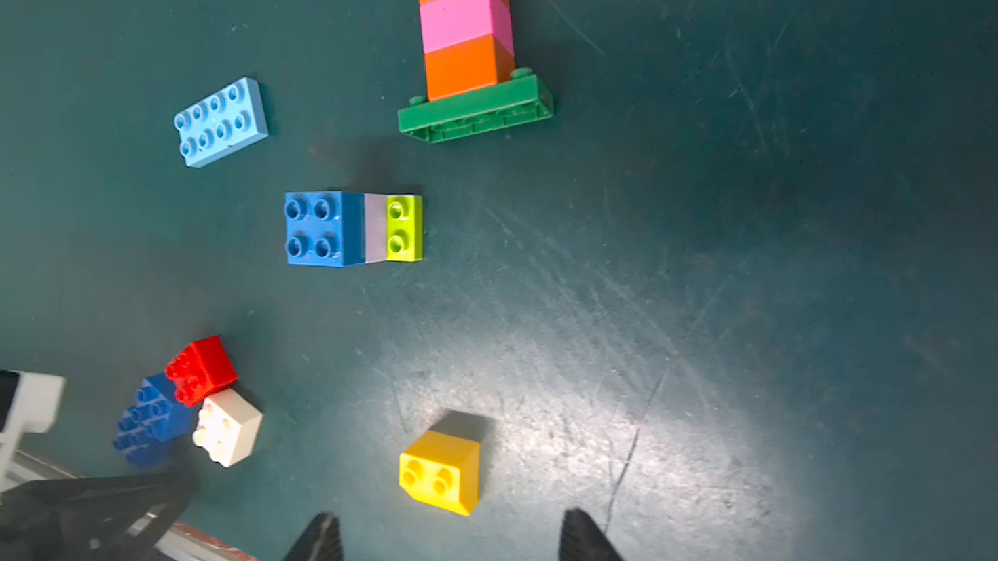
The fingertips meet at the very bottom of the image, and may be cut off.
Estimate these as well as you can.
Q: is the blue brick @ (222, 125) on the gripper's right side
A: No
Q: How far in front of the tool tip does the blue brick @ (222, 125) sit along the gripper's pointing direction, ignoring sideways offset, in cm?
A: The blue brick @ (222, 125): 22.3 centimeters.
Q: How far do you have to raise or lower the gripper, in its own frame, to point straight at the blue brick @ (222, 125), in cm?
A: Shift 4.5 centimeters up.
